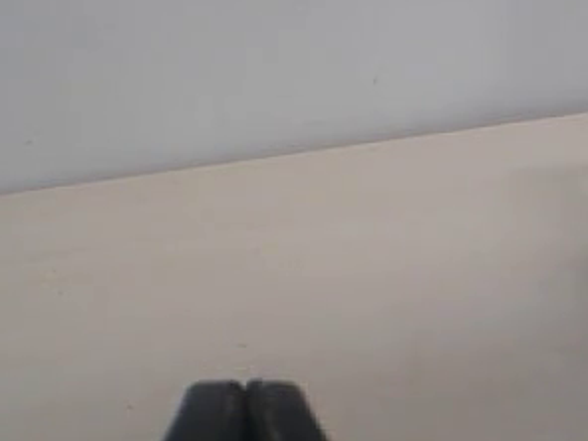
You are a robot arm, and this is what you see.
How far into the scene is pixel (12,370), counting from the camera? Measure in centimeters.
49.3 cm.
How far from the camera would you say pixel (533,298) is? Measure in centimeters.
52.6 cm.
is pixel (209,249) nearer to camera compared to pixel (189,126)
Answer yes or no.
Yes.
